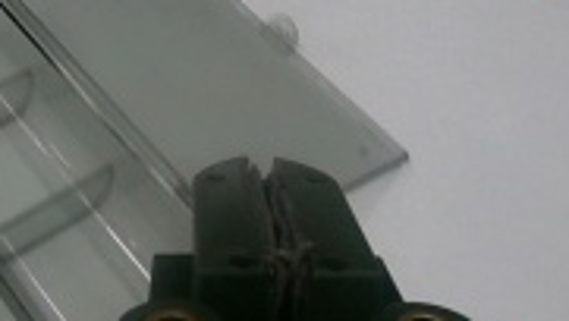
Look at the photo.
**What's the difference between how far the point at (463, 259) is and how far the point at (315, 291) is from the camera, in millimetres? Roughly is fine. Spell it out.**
two hundred thirty millimetres

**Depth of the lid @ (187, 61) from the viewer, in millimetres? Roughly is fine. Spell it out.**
three hundred thirty-six millimetres

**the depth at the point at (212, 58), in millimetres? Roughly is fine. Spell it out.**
three hundred forty-two millimetres

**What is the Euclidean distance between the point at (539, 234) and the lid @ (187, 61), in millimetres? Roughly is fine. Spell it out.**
one hundred eighty-three millimetres

